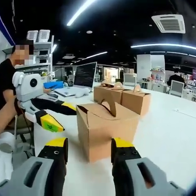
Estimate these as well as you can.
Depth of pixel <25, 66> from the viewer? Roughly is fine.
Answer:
About 130 cm.
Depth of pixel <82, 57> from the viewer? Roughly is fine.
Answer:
About 544 cm.
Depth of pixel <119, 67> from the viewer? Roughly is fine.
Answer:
About 544 cm.
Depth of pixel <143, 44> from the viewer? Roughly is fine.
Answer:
About 322 cm.
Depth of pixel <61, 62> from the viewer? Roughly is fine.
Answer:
About 533 cm.
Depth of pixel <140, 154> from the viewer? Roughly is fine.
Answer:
About 14 cm.
